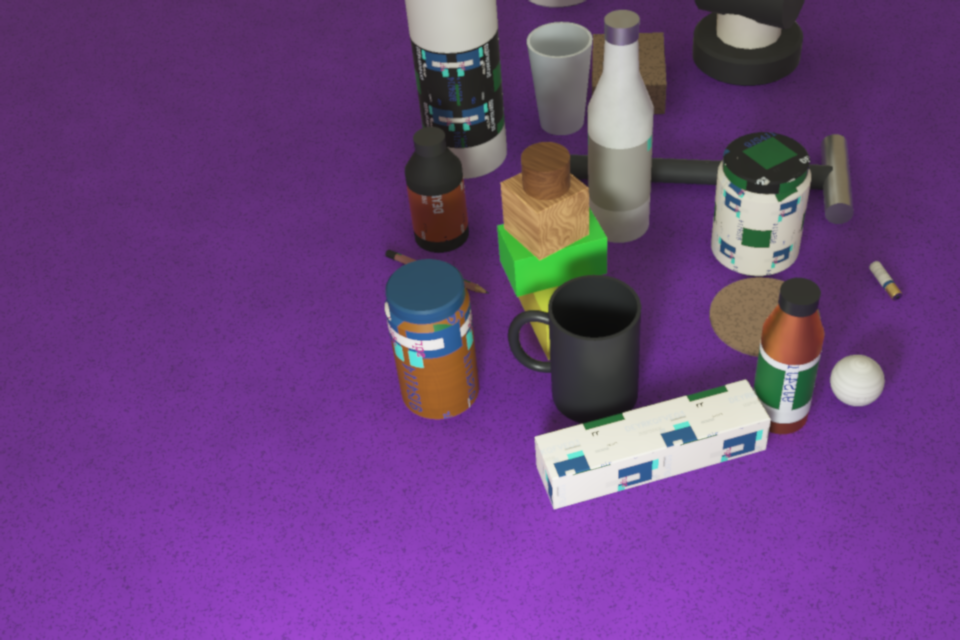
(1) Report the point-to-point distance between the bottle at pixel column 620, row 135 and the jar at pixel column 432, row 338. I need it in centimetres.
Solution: 28 centimetres.
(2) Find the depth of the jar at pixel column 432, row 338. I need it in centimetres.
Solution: 91 centimetres.
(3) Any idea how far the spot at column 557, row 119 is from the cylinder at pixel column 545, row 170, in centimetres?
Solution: 32 centimetres.
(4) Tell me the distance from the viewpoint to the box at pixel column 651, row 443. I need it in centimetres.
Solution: 90 centimetres.
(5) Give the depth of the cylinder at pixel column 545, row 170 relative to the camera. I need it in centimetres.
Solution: 93 centimetres.
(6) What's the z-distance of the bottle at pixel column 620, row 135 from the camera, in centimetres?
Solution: 103 centimetres.
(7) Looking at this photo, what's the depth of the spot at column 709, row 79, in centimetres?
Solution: 131 centimetres.
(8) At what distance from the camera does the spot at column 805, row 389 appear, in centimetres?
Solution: 91 centimetres.
